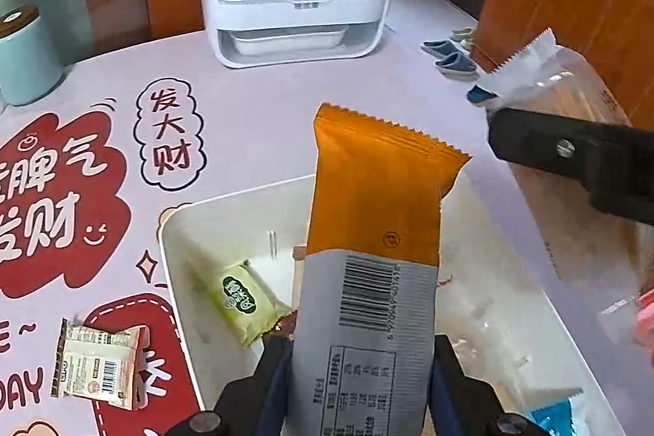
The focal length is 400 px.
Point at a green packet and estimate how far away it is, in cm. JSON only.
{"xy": [245, 301], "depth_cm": 30.9}
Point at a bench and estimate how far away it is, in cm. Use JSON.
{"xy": [268, 118], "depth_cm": 46.0}
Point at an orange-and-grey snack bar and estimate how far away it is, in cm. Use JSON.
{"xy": [368, 326], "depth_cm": 10.2}
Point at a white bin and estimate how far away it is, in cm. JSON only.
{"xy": [172, 248], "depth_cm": 26.6}
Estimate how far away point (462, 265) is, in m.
0.352
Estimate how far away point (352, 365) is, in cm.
9.9
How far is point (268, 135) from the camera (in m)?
0.445
